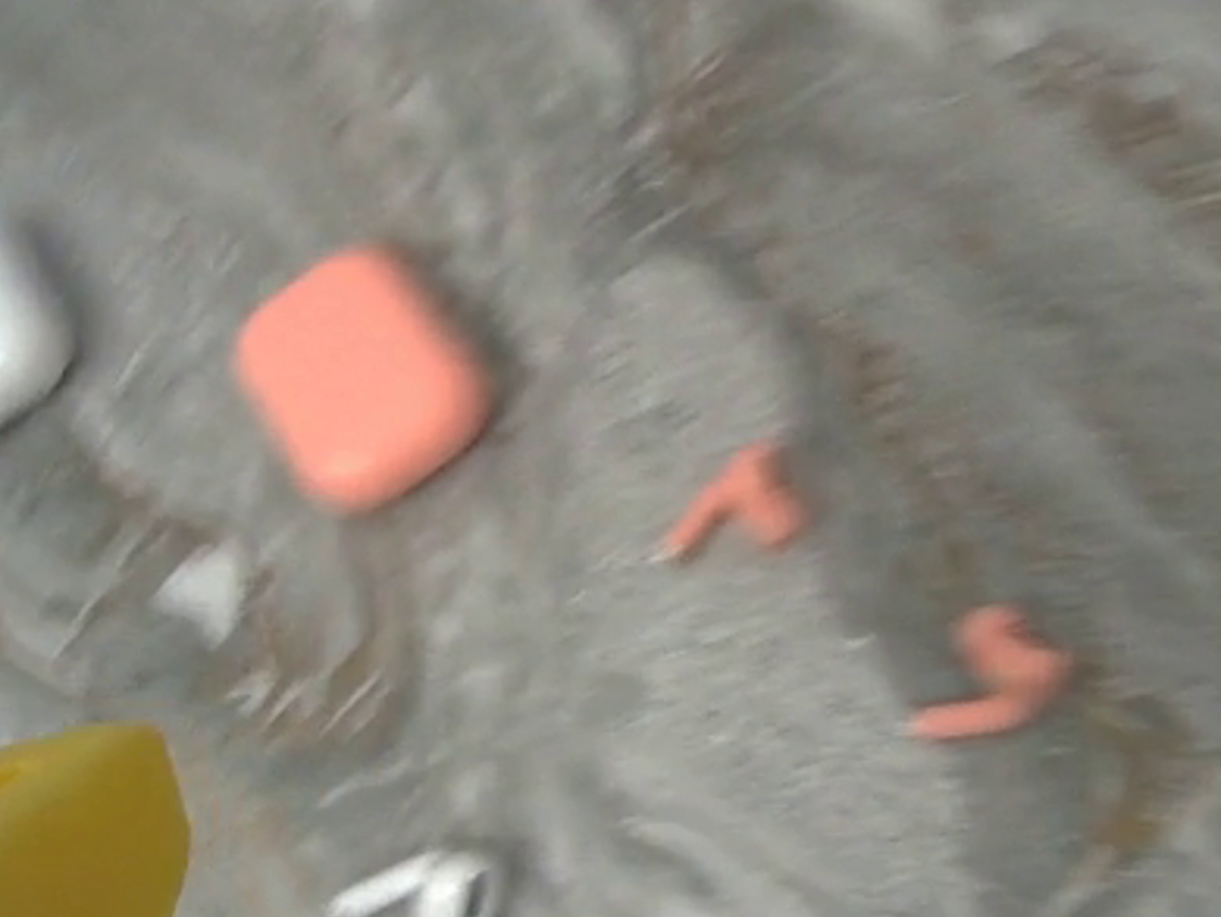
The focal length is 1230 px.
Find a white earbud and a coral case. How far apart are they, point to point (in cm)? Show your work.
White earbud: at (427, 912), depth ≈ 22.5 cm
Coral case: at (364, 377), depth ≈ 26.7 cm
Gap across the image ≈ 10.0 cm
Depth gap = 26.7 - 22.5 = 4.2 cm
Distance = sqrt(gap across the image^2 + depth gap^2) = sqrt(10.0^2 + 4.2^2) = 10.8 cm
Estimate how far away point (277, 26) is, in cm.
34.7
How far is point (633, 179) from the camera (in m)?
0.308
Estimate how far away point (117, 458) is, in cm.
28.7
